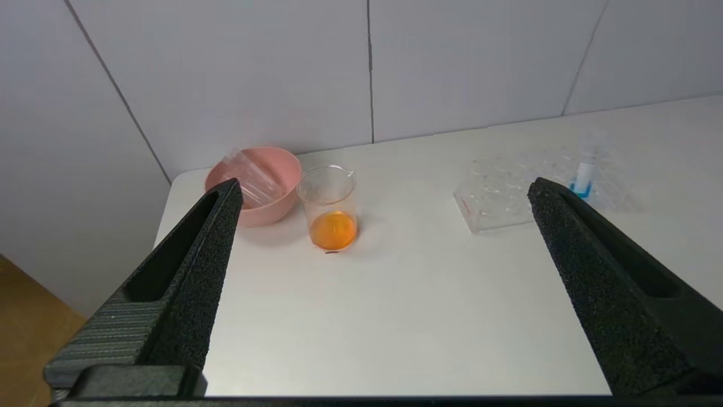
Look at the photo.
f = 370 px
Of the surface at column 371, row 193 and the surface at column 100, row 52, the surface at column 100, row 52 is higher.
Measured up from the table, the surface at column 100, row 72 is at twenty-two centimetres.
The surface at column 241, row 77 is seventeen centimetres above the table.
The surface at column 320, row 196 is six centimetres above the table.
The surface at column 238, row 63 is twenty centimetres above the table.
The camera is forty-five centimetres above the table.
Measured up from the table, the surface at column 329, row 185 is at seven centimetres.
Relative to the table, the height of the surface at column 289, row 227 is zero centimetres.
